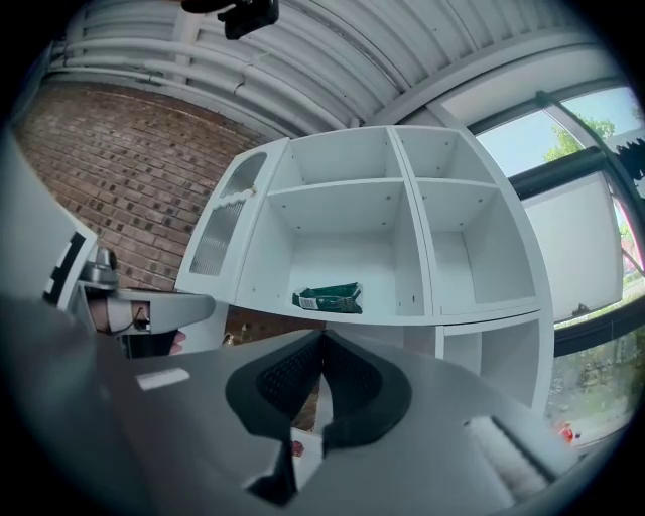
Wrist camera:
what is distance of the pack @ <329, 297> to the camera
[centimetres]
29.8
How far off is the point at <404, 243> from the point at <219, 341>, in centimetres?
75.2
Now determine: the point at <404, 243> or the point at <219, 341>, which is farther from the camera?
point at <219, 341>
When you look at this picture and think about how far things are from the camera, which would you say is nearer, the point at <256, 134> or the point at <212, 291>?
point at <212, 291>
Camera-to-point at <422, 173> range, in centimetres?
55.7
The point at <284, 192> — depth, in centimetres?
39.9
